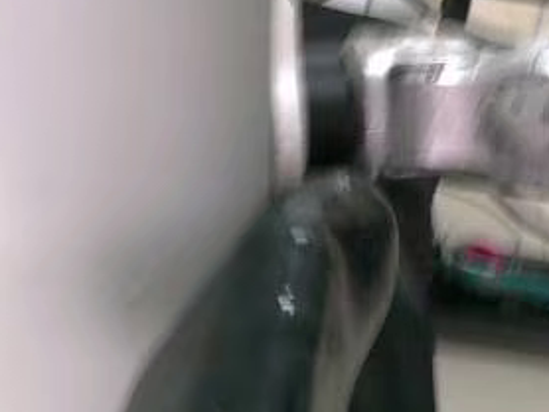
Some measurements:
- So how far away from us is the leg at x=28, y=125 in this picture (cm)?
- 8.8 centimeters
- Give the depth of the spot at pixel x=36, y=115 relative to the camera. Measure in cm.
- 8.8 centimeters
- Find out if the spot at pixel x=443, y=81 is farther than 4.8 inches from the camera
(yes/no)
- yes
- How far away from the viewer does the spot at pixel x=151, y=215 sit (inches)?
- 3.6 inches
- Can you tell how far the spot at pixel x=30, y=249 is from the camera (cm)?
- 9.4 centimeters
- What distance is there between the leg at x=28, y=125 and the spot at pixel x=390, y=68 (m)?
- 0.219 meters
